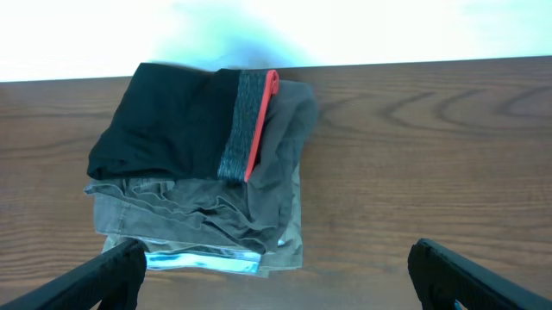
Give your best guess for how wide the dark garment at pixel 183,133 is. (Unit: centimetres) Round it.
20
Looking at this photo, what's the depth of the dark garment at pixel 183,133? (Unit: centimetres) Round it.
39
